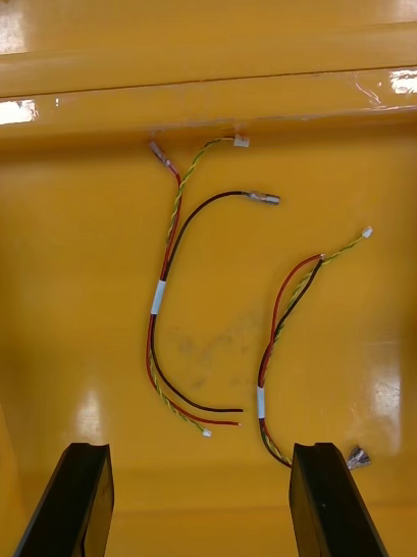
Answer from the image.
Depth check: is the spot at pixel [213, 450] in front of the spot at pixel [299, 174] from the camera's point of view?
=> No.
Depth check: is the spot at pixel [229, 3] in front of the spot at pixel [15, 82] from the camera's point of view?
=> No.
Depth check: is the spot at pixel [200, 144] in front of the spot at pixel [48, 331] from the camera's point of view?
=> Yes.
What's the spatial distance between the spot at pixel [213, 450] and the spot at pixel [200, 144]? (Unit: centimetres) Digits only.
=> 20.7
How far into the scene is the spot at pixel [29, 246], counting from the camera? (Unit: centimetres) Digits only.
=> 24.1
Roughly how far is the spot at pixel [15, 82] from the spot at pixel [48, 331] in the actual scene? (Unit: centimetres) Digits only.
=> 15.6
